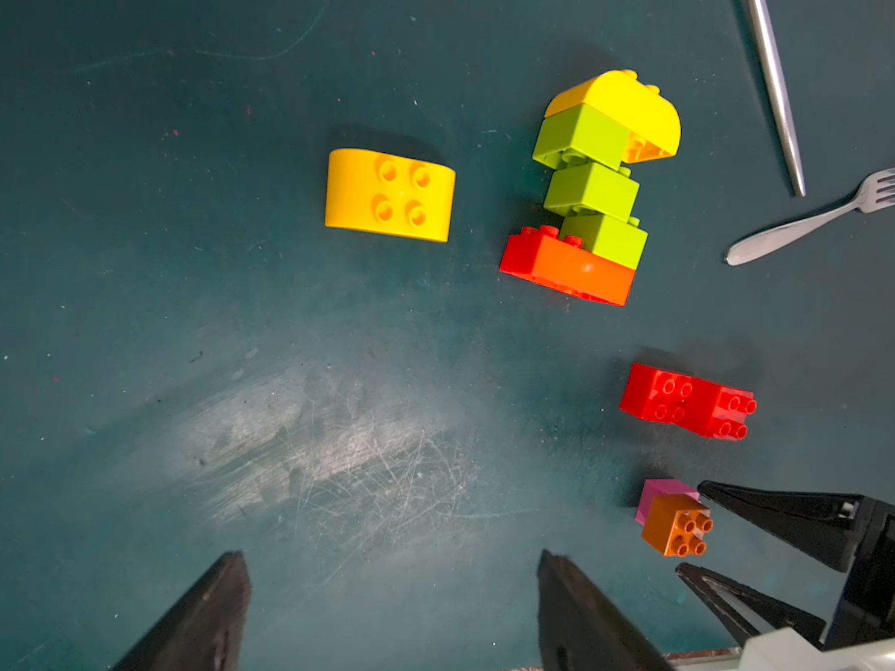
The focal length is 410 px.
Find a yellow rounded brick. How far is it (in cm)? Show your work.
Location: (388, 194)
Edges: (327, 185), (452, 202)
Size in pixels = √((452 - 327)² + (202 - 185)²) = 126 px
Actual size ≈ 5.9 cm
Distance from the camera = focal length · actual size / size in pixels = 410 · 5.9 / 126 = 19.2 cm
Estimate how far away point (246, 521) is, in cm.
21.8
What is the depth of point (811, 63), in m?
0.27
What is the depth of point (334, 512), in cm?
23.3
